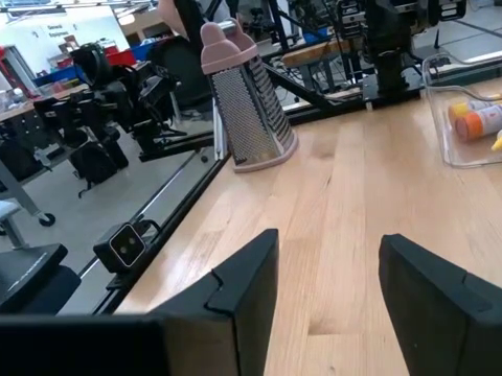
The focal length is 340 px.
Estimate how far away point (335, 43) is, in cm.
184.3
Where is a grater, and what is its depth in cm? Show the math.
Location: (263, 141)
Edge pixels: (224, 21), (269, 165)
Apparent size = √((269 − 224)² + (165 − 21)²) = 151 px
Physical size ≈ 25.1 cm
Distance = focal length × physical size ÷ apparent size = 340 × 25.1 ÷ 151 = 56.5 cm
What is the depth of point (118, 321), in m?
0.034
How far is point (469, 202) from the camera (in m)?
0.360
